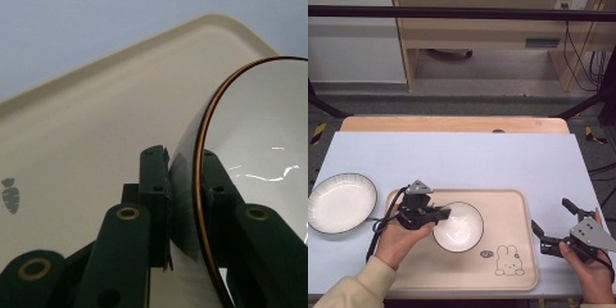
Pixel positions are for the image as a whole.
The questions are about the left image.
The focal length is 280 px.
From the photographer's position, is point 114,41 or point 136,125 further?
point 114,41

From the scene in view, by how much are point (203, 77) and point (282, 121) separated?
0.420 feet

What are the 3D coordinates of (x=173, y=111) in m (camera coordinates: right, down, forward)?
(0.015, -0.032, 0.206)

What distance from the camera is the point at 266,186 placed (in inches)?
5.03

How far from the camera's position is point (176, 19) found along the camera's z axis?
0.864ft

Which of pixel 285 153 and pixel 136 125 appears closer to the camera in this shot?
pixel 285 153

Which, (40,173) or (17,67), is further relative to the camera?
(17,67)

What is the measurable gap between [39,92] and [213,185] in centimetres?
14.2

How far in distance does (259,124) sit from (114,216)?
79mm

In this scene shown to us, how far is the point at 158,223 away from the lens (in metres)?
0.068

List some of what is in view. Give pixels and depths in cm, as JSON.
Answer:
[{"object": "beige tray", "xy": [35, 154], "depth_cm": 15.9}]

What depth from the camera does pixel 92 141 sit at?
0.571 feet

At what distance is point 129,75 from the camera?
0.688ft

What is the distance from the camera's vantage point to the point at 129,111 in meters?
0.194

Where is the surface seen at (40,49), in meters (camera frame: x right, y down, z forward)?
(-0.083, -0.076, 0.200)

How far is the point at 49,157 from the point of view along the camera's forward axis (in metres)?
0.161

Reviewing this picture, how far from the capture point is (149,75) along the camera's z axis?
0.216m

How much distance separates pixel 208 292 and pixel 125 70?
18.0 centimetres
